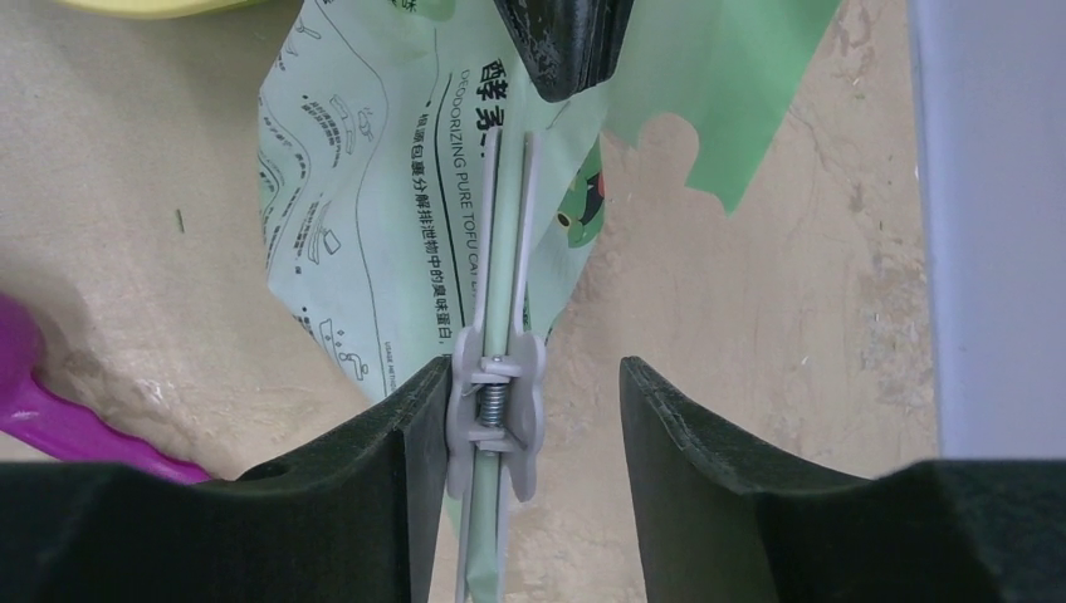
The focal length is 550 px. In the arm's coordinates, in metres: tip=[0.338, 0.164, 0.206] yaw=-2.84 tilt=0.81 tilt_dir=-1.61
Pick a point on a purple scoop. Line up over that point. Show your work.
Purple scoop: pixel (53, 423)
Spot straight below the gripper: (430, 291)
Gap right in the image ≈ -0.181 m
Gap up in the image ≈ -0.053 m
Image right, in the arm's axes = (cos(yaw), sin(yaw)) = (cos(-2.84), sin(-2.84)) = (-0.955, -0.297)
Image up, in the arm's axes = (-sin(yaw), cos(yaw)) = (0.297, -0.955)
Move = gap right · image right + gap up · image up = -0.181 · (-0.955, -0.297) + (-0.053) · (0.297, -0.955) = (0.157, 0.104) m
Target = tip + move = (0.338, 0.164) + (0.157, 0.104) = (0.495, 0.268) m
Length of the move = √(0.157² + 0.104²) = 0.188 m
Lined up to begin with (within 0.02 m)? 0.188 ≥ 0.02, so no
